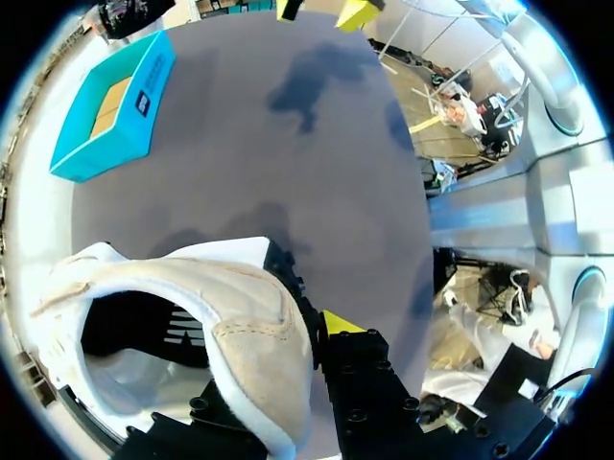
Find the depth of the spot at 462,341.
55.2 inches
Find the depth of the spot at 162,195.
13.2 inches
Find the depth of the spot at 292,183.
15.0 inches
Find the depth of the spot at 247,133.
14.6 inches
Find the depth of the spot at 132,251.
12.5 inches
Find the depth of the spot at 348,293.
15.4 inches
